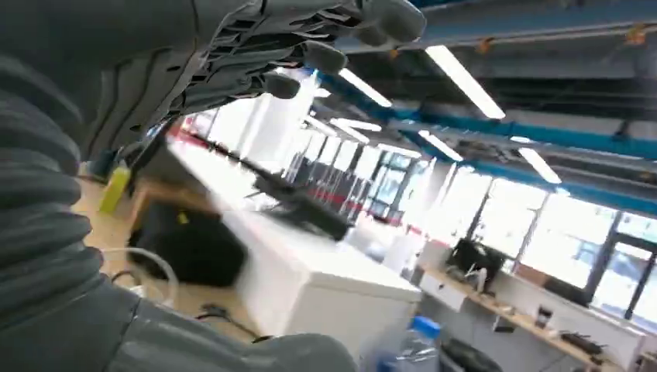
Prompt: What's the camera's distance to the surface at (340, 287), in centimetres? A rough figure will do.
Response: It's about 37cm away.

